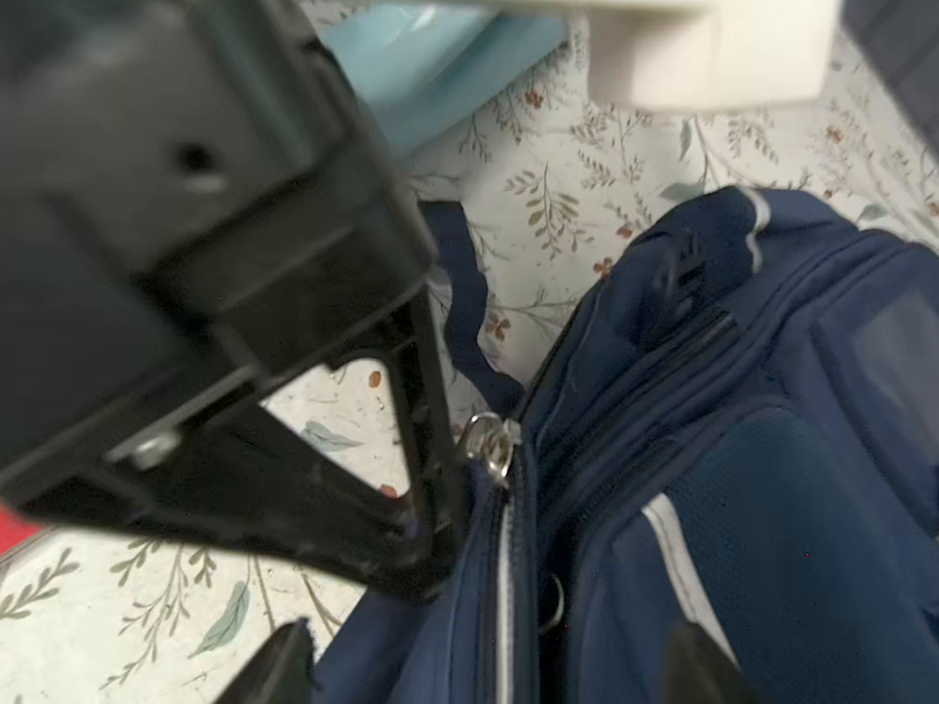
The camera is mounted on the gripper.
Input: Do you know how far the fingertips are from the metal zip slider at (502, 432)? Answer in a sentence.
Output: The straight-line distance between the gripper tips and the metal zip slider at (502, 432) is 3.8 centimetres.
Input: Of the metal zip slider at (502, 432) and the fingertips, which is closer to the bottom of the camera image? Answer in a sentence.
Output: The fingertips are closer to the bottom edge than the metal zip slider at (502, 432).
